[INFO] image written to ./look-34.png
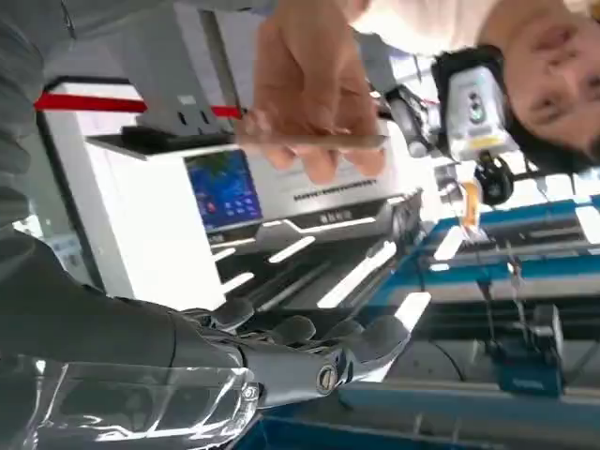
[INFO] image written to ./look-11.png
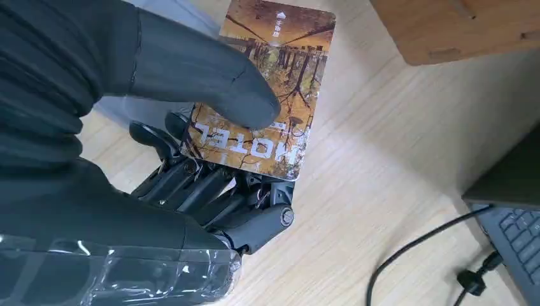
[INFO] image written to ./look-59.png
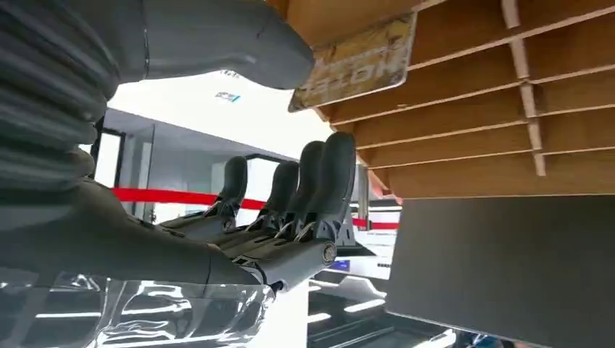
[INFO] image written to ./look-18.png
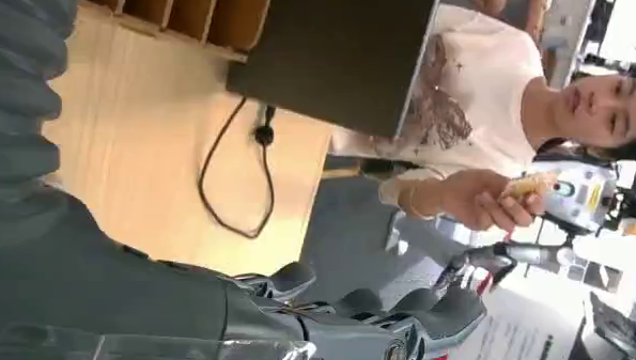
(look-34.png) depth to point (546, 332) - 6 feet
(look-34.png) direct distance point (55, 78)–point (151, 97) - 6 feet
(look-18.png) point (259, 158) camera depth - 2 feet
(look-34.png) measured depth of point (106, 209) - 9 feet
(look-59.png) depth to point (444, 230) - 1 foot
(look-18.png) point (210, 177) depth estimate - 2 feet
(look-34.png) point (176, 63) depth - 4 feet
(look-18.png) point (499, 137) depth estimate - 3 feet
